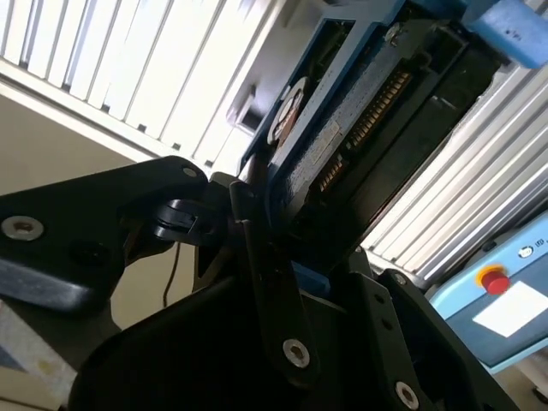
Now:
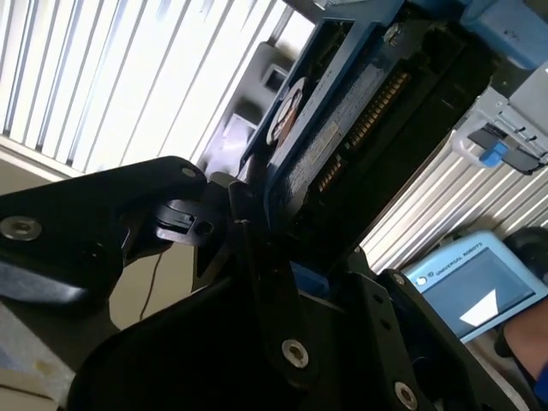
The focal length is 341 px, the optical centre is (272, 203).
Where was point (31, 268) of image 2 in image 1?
on the gripper
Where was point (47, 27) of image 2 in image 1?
out of view
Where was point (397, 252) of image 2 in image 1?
[488, 216]
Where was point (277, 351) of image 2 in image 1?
on the gripper
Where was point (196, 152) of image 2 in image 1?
[241, 70]
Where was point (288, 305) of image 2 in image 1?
on the gripper
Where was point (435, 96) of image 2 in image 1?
moved
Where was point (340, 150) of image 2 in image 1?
on the gripper
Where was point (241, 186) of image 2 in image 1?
on the gripper
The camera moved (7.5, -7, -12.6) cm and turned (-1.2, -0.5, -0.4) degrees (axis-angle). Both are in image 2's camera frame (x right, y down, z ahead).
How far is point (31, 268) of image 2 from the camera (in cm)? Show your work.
Match in image 1: it moves with the camera, so can't triangulate
Depth ≈ 6.3 cm
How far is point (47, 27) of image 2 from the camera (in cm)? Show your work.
Match in image 1: out of view, so can't triangulate
Depth ≈ 37.8 cm
